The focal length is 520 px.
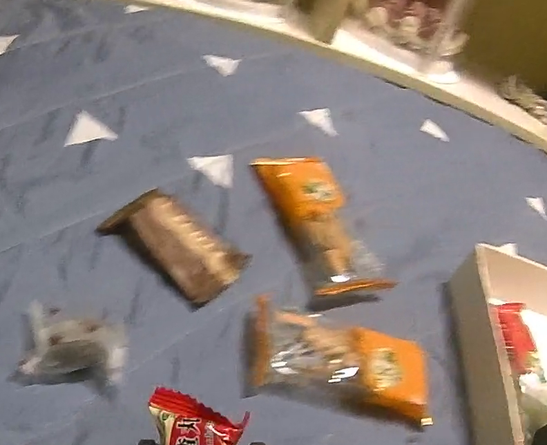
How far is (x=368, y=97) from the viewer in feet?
1.919

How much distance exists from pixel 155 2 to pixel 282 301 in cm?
42.8

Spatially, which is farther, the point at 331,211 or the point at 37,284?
the point at 331,211

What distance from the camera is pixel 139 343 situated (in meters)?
0.286

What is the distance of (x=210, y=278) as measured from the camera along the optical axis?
0.331 meters

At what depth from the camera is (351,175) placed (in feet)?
1.540

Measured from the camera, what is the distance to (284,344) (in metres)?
0.301

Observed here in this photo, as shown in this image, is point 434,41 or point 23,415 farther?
point 434,41

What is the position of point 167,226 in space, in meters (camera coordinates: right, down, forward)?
(-0.069, 0.002, 0.335)

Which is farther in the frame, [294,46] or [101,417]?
[294,46]

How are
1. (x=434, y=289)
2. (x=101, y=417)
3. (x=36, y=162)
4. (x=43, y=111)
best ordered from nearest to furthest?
(x=101, y=417), (x=36, y=162), (x=43, y=111), (x=434, y=289)

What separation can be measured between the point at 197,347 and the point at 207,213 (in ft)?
0.351

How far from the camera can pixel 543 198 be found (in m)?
0.605

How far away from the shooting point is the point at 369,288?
0.368 m

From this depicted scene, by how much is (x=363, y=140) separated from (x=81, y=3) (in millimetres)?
346

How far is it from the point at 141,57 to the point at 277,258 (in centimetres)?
25.1

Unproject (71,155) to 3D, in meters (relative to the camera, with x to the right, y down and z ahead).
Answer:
(-0.145, -0.054, 0.358)

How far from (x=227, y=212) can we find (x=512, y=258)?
248mm

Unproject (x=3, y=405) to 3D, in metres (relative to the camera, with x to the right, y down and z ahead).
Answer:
(-0.137, 0.089, 0.224)

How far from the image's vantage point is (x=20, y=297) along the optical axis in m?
0.268

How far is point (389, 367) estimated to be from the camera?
0.321 metres

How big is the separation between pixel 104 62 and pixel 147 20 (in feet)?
0.383

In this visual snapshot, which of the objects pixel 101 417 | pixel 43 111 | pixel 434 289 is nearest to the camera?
pixel 101 417
